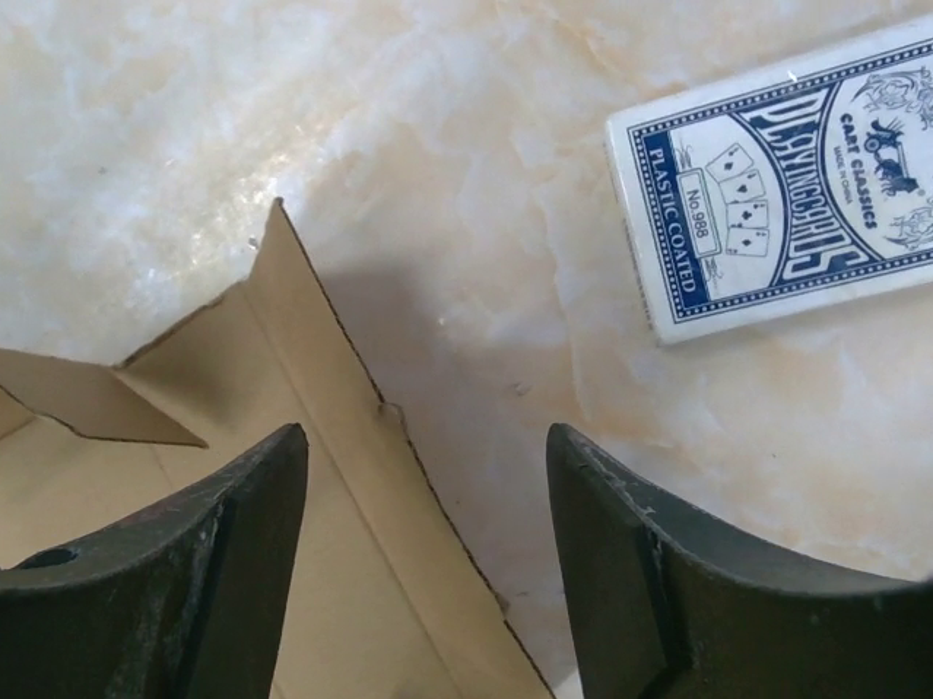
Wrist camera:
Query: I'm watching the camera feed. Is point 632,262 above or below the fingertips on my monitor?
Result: In the frame, point 632,262 is above the fingertips.
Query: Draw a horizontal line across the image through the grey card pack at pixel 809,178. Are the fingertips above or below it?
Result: The fingertips appear below the grey card pack at pixel 809,178 in the image.
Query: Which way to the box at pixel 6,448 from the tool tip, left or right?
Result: To grasp the box at pixel 6,448, the jaws have to slide left.
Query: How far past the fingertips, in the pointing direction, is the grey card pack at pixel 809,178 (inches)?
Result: Along where the gripper points, the separation between its tips and the grey card pack at pixel 809,178 is 2.4 inches.
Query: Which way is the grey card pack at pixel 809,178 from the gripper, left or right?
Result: For alignment with the grey card pack at pixel 809,178, the direction of travel is right.
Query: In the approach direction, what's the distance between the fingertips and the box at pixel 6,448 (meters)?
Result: Depth-wise, along the approach, the box at pixel 6,448 lies in front of the fingers by 0.047 meters.
